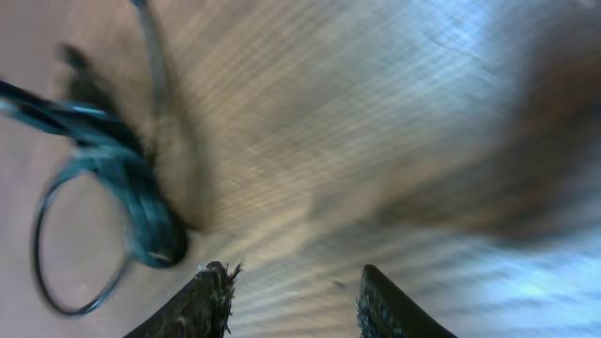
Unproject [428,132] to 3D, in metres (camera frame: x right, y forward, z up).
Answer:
(0.041, 0.095, 0.011)

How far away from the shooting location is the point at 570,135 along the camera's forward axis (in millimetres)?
75

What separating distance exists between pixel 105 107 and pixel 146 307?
213 millimetres

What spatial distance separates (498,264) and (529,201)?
24 millimetres

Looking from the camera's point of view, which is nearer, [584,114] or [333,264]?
[584,114]

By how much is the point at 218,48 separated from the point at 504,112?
0.111m

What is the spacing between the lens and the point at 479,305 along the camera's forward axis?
10.4 centimetres

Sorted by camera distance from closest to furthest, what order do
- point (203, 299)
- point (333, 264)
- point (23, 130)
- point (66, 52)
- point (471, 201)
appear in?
1. point (203, 299)
2. point (471, 201)
3. point (333, 264)
4. point (66, 52)
5. point (23, 130)

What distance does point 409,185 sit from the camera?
4.10 inches

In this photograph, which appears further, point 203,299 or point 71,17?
point 71,17

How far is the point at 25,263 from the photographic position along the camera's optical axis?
656 mm

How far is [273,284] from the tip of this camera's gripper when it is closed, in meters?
0.082

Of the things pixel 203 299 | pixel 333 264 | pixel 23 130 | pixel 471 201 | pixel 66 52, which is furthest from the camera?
pixel 23 130

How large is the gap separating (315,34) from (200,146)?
91 millimetres

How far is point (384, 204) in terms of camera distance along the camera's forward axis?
11.2 centimetres

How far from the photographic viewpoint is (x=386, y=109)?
0.328 feet

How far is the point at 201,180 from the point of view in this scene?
0.176m

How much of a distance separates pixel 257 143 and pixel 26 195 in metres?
0.519

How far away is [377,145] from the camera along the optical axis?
106mm

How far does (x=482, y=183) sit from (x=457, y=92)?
28 mm

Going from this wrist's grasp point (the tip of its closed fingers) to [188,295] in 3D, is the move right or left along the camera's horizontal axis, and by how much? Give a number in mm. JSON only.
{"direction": "left", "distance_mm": 25}

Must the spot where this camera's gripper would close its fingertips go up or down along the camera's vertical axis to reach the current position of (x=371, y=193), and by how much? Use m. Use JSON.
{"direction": "up", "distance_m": 0.025}

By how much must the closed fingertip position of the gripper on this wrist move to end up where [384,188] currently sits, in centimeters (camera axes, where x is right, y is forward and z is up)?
(3.1, 1.5, 2.7)

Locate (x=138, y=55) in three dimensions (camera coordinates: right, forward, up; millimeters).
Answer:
(-90, 170, 63)

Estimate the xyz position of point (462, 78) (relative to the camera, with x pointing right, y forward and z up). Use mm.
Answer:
(46, 85, 25)

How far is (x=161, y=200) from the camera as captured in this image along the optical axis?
0.682ft

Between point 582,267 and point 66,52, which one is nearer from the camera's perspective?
point 582,267
